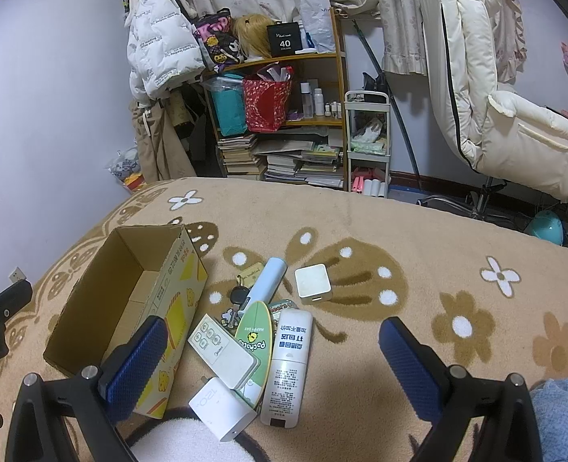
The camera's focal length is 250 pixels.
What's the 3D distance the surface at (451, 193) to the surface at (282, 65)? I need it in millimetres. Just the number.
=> 1129
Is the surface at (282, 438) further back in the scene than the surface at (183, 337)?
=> no
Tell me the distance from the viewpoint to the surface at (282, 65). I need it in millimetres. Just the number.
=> 903
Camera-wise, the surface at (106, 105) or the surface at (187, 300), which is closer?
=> surface at (187, 300)
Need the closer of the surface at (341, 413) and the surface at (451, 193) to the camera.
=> surface at (341, 413)
